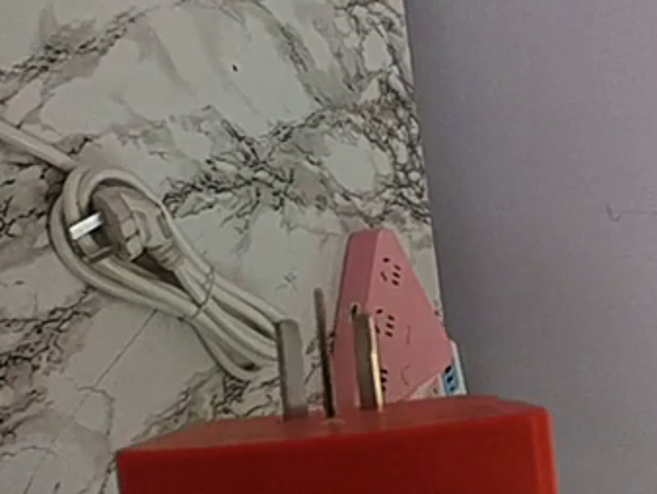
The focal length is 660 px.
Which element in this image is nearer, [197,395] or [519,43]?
[197,395]

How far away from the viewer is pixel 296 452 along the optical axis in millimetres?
78

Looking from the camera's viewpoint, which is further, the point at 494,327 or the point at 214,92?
the point at 494,327

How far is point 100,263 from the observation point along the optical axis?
0.300 metres

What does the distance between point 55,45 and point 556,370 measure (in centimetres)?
57.0

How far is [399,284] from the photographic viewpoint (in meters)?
0.510

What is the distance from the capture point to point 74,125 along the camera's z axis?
307mm

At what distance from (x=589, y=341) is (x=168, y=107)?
486 millimetres

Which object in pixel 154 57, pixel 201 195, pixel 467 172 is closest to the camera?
pixel 154 57

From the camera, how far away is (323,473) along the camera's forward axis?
0.253ft

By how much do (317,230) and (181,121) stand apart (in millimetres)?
150

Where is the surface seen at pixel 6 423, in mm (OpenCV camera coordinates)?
(-144, 74, 260)

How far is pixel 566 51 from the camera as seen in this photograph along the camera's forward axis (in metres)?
0.609

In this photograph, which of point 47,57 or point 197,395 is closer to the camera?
point 47,57

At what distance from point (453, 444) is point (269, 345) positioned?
12.27 inches

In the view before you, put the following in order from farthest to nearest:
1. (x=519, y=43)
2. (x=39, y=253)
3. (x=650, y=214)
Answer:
(x=519, y=43) → (x=650, y=214) → (x=39, y=253)

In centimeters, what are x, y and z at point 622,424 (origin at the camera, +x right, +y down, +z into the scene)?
(30.8, 18.9, 62.7)

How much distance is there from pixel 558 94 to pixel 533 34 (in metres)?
0.068

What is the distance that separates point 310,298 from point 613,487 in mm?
429

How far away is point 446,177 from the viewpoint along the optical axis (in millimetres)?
692

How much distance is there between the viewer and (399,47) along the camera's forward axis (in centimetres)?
63.2

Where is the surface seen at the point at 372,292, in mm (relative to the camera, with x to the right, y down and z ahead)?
(32, 34, 486)

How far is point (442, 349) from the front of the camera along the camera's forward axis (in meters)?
0.541
